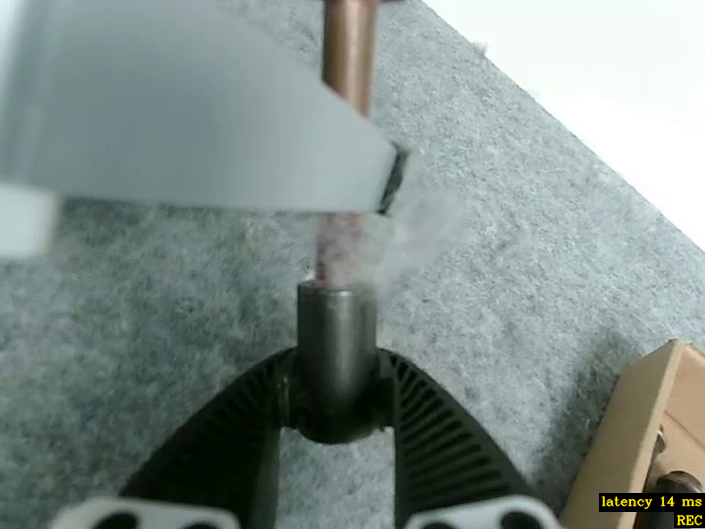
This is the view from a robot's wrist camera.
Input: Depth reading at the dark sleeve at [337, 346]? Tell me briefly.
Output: Looks like 4.5 in.
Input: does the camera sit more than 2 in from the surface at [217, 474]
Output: yes
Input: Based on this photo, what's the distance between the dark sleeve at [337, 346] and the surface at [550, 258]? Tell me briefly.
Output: Roughly 9.1 in.
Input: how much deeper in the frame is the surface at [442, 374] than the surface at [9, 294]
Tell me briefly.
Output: 2.2 in behind.
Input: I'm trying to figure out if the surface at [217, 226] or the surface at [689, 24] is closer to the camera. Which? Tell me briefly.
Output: That's the surface at [217, 226].
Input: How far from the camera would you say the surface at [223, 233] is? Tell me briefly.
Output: Its depth is about 8.6 in.
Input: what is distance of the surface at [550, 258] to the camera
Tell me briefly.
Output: 12.2 in, roughly.
